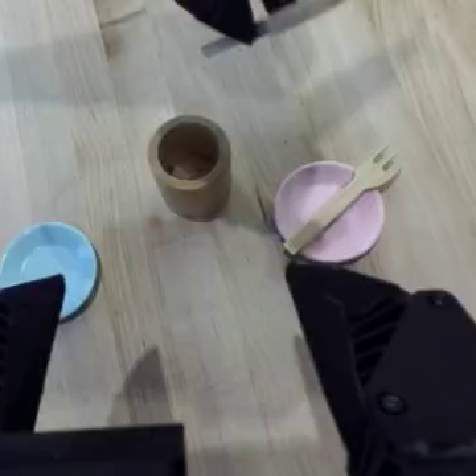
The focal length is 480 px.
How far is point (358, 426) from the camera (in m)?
0.110
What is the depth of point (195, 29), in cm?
43.5
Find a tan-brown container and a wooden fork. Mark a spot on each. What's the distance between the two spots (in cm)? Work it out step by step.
Tan-brown container: at (188, 146), depth ≈ 36.4 cm
Wooden fork: at (376, 172), depth ≈ 35.6 cm
Difference across the image ≈ 14.0 cm
Depth difference = 36.4 − 35.6 = 0.8 cm
Straight-line distance = √(difference across the image² + depth difference²) = √(14.0² + 0.8²) = 14.0 cm
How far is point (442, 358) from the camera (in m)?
0.115
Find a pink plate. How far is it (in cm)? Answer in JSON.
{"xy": [317, 179], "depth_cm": 37.3}
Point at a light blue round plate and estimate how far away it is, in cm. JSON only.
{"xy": [50, 250], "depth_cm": 38.6}
